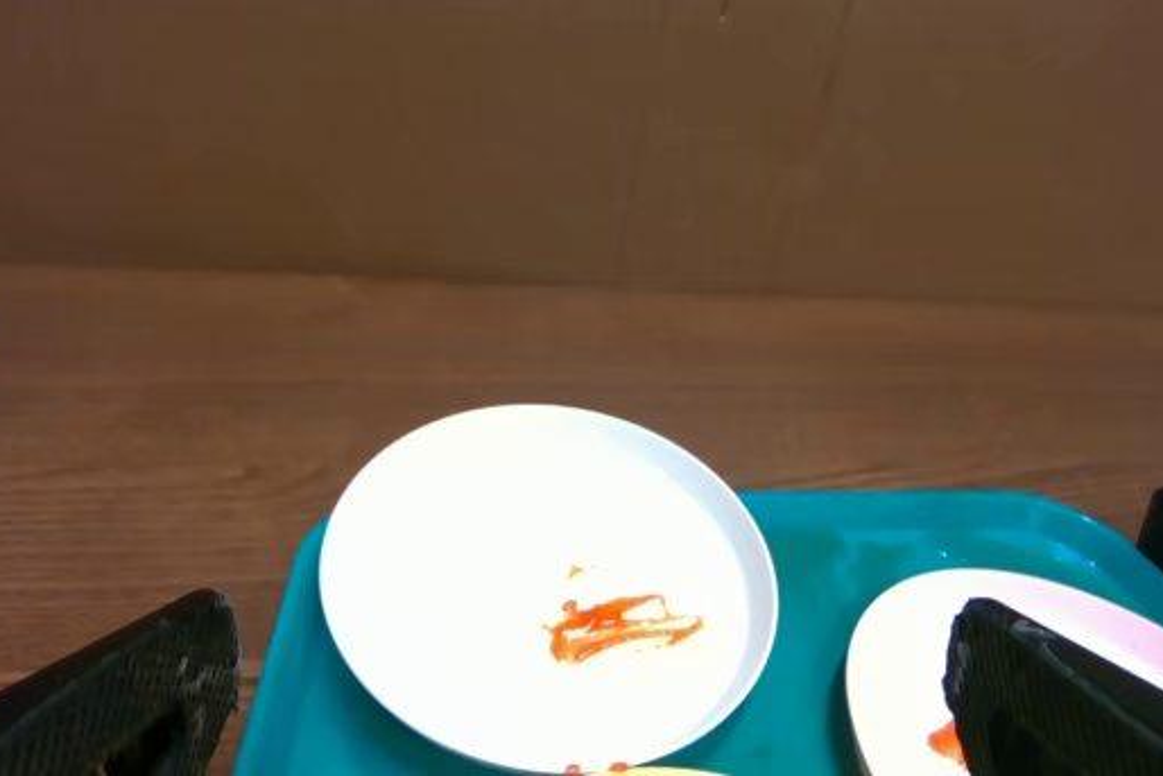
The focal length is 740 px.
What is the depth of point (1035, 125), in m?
0.619
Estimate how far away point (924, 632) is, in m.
0.323
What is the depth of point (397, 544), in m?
0.313
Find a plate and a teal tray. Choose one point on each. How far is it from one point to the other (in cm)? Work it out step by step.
Plate: at (532, 507), depth ≈ 35.2 cm
Teal tray: at (854, 541), depth ≈ 37.6 cm
Difference in the image plane ≈ 16.4 cm
Depth difference = 37.6 − 35.2 = 2.4 cm
Straight-line distance = √(difference in the image plane² + depth difference²) = √(16.4² + 2.4²) = 16.6 cm
